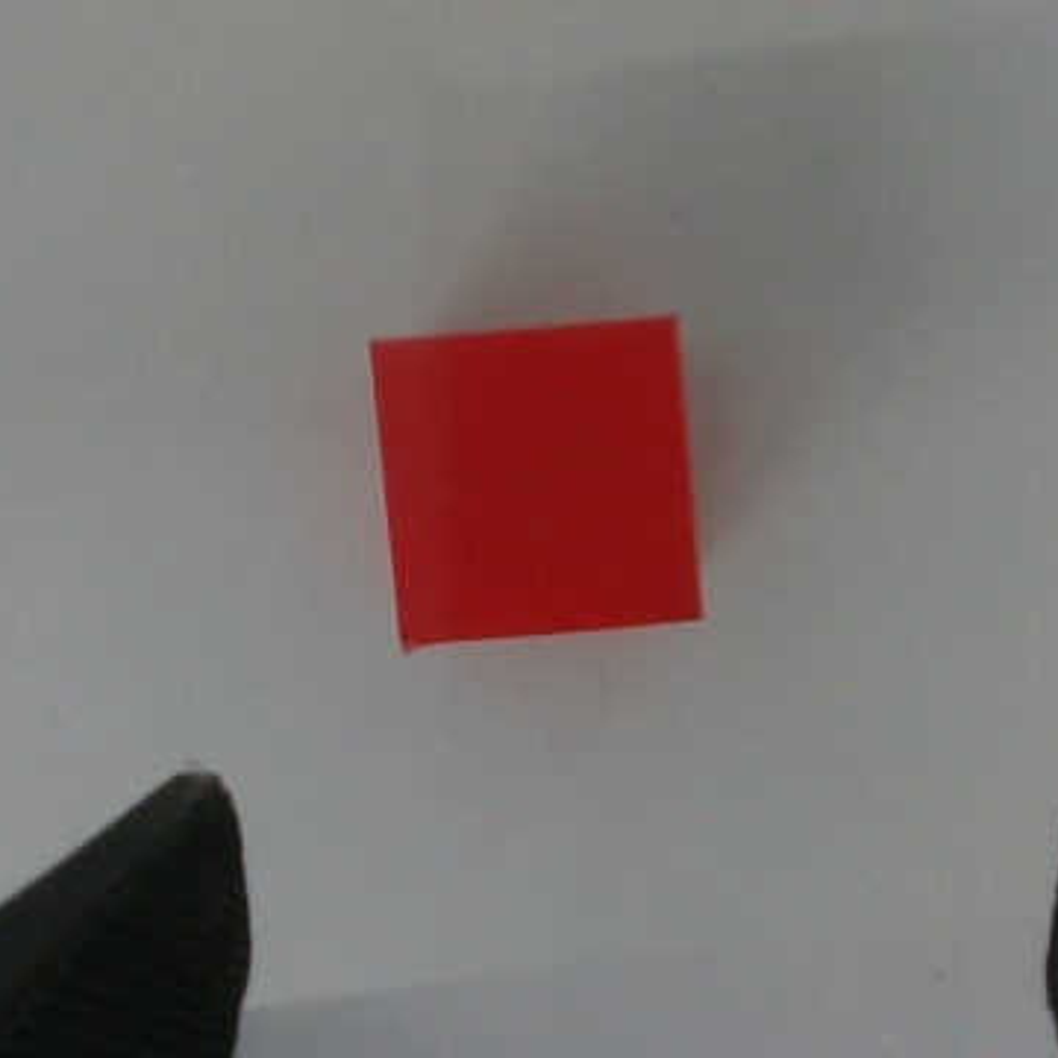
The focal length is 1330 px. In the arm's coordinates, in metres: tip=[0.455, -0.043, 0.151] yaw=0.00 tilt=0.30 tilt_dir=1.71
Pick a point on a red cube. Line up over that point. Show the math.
Red cube: pixel (536, 480)
Going straight down, the gripper lands at: (643, 640)
Gap right in the picture: about -0.018 m
Gap up in the picture: about 0.034 m
Picture right, in the arm's axes = (cos(yaw), sin(yaw)) = (cos(0.00), sin(0.00)) = (1.000, 0.000)
Picture up, in the arm's axes = (-sin(yaw), cos(yaw)) = (0.000, 1.000)
Move = gap right * picture right + gap up * picture up = -0.018 * (1.000, 0.000) + 0.034 * (0.000, 1.000) = (-0.018, 0.034) m
Goal = tip + move = (0.455, -0.043) + (-0.018, 0.034) = (0.437, -0.009) m
Length of the move = sqrt((-0.018)^2 + 0.034^2) = 0.038 m
Lined up before the move (within 0.02 m)? 0.038 >= 0.02, so no
